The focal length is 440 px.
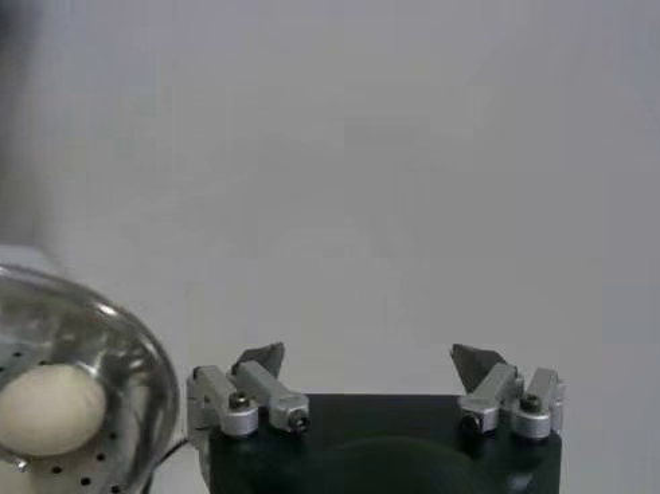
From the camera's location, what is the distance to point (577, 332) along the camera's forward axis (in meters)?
0.352

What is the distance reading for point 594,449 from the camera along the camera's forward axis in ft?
1.119

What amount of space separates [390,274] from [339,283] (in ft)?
0.210

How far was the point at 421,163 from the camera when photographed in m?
0.442

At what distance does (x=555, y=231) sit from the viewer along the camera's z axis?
0.367 metres

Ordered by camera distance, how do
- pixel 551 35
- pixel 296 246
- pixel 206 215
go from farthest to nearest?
pixel 206 215, pixel 296 246, pixel 551 35

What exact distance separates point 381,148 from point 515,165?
141 mm

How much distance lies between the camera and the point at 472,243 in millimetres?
407

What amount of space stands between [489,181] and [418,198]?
7.1 centimetres

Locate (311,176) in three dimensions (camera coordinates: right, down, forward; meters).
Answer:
(-0.022, -0.083, 0.519)

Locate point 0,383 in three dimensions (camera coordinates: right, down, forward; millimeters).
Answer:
(-280, 116, 384)

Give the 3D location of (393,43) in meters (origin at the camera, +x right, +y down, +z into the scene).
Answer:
(0.069, -0.222, 0.477)

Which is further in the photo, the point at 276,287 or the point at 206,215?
the point at 206,215

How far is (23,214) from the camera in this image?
0.948m

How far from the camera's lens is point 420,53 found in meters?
0.458

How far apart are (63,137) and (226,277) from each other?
53.5 centimetres

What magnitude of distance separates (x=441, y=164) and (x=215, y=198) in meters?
0.322

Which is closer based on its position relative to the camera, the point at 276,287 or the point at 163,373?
the point at 163,373

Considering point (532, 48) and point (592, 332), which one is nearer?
point (592, 332)

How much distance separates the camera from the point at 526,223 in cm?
38.1

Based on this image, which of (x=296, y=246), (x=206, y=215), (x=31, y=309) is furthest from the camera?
(x=206, y=215)

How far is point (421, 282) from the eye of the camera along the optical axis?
0.433 m

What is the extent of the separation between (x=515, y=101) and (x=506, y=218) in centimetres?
10.9
